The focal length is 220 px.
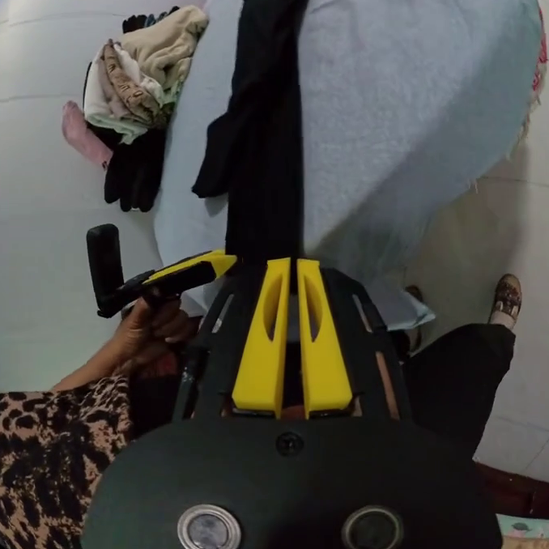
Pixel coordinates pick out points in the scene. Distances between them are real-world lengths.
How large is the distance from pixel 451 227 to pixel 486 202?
0.622 ft

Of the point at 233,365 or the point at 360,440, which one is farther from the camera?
the point at 233,365

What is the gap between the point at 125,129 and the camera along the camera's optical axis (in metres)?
0.607

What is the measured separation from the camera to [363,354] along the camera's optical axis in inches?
2.74

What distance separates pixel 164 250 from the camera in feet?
2.317

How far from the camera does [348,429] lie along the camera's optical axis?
0.046m

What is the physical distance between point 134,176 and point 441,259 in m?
1.304

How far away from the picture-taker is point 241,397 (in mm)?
61

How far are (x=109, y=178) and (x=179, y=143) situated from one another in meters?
0.435

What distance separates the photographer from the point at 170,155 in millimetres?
644

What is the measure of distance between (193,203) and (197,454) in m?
0.479

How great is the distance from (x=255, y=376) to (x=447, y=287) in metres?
1.031

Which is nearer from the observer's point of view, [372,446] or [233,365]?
[372,446]

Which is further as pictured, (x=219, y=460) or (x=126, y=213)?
(x=126, y=213)

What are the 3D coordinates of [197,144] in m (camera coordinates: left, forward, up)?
(0.173, 0.434, 0.284)

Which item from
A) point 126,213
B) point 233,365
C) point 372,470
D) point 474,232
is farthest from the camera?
point 126,213

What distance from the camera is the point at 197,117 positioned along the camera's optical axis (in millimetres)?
438

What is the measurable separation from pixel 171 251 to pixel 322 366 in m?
0.657

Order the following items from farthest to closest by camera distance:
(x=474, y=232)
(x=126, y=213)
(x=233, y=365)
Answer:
(x=126, y=213) → (x=474, y=232) → (x=233, y=365)

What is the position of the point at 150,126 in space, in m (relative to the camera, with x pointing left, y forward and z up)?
(0.485, 0.679, 0.556)

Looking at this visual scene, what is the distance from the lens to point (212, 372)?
2.66 inches

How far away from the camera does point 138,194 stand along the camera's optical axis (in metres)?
0.819

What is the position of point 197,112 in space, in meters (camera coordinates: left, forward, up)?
(0.193, 0.444, 0.387)
